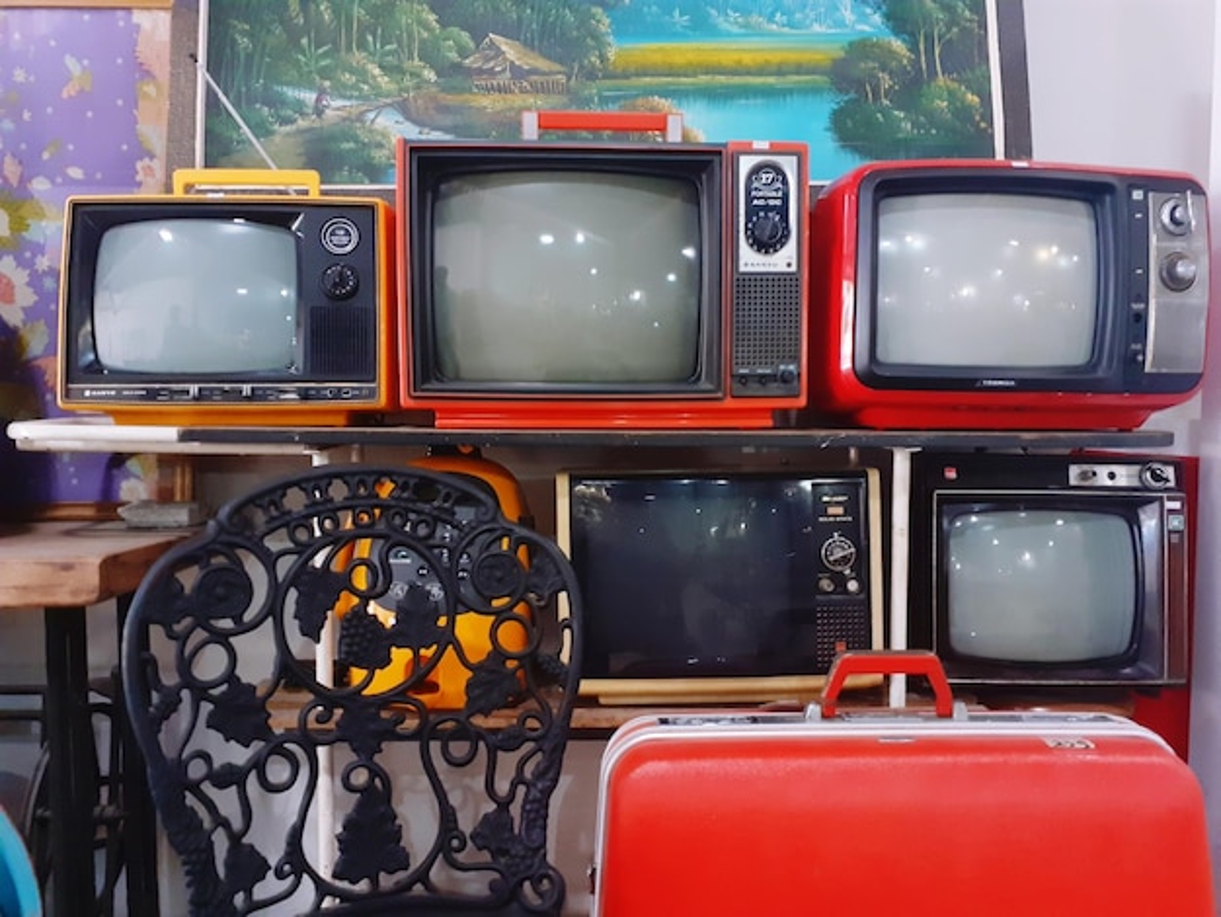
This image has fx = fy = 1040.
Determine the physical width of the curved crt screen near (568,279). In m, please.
Approximately 0.328 meters.
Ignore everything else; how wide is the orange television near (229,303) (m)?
It measures about 0.394 meters.
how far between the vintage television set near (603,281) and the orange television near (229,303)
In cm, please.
I'd say 45.6 centimeters.
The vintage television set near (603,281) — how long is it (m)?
It's about 0.487 meters long.
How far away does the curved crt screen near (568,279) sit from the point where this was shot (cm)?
Approximately 125.3 centimeters.
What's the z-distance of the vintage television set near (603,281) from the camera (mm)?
The depth is 1255 millimeters.
